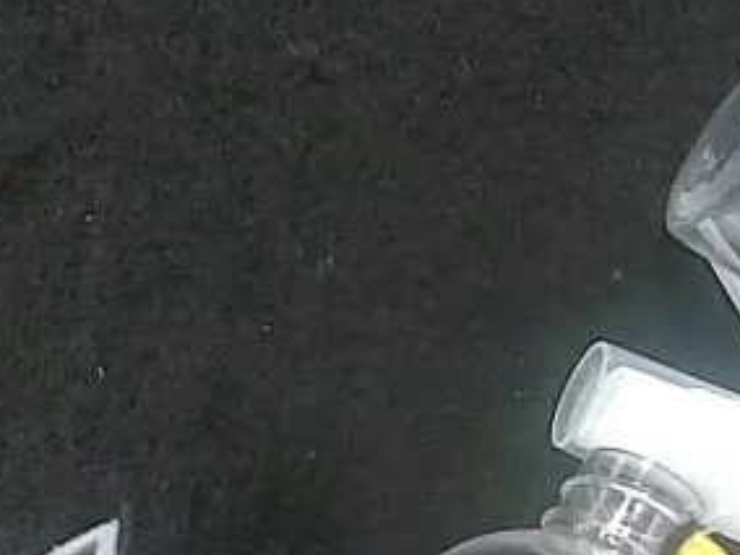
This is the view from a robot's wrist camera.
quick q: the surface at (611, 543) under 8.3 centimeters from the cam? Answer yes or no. no
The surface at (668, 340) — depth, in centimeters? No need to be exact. around 20 centimeters
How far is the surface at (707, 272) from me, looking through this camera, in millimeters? around 205 millimeters
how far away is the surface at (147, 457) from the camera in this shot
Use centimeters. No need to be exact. around 17 centimeters
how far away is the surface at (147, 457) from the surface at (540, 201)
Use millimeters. around 78 millimeters
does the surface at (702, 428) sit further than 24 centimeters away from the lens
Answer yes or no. no
